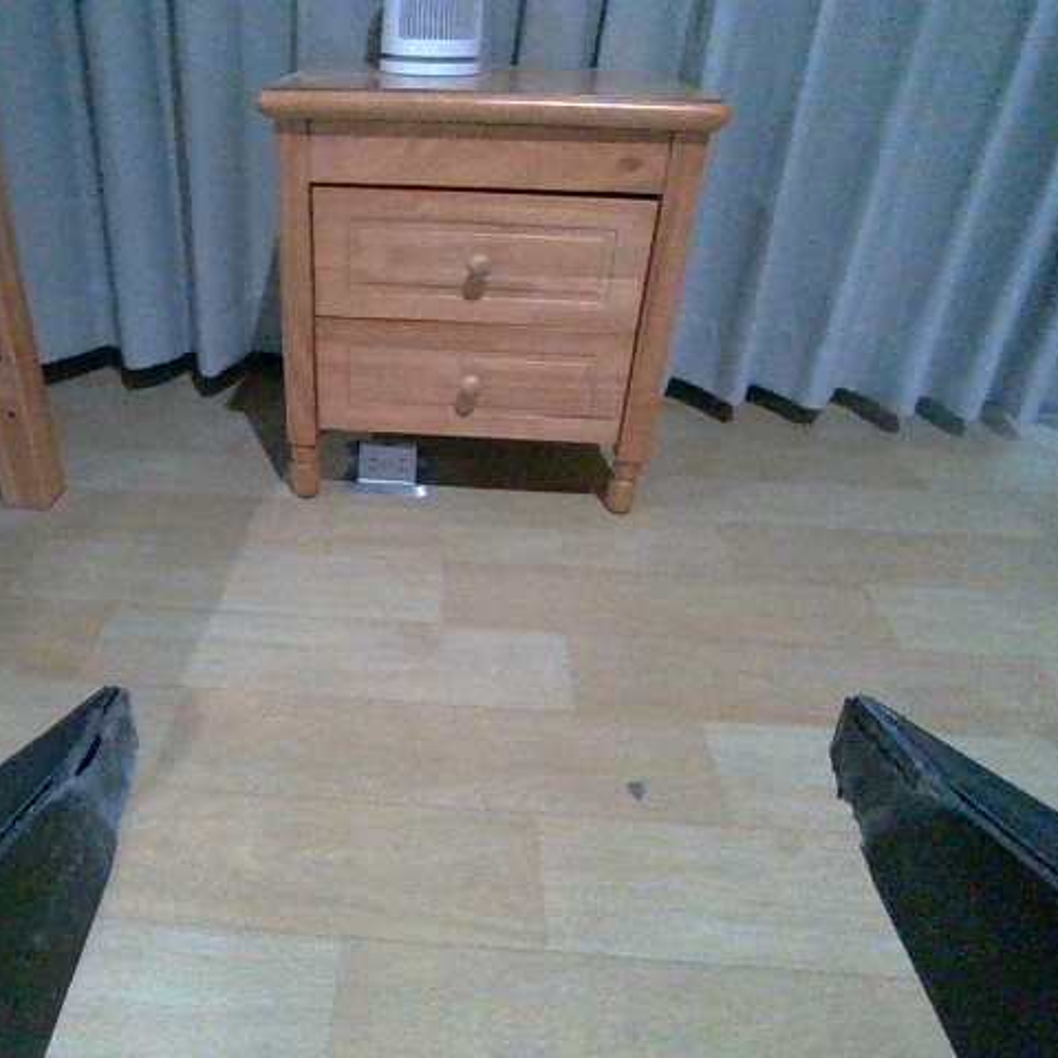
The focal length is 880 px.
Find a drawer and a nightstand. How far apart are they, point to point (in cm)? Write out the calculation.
Drawer: at (400, 254), depth: about 97.5 cm
Nightstand: at (488, 225), depth: about 95.4 cm
Offset across the image: about 9.9 cm
Depth offset = 97.5 - 95.4 = 2.1 cm
Straight-line distance = sqrt(offset across the image^2 + depth offset^2) = sqrt(9.9^2 + 2.1^2) = 10.1 cm
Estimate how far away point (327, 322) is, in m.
1.023
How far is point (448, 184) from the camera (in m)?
0.924
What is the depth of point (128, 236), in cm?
127.2
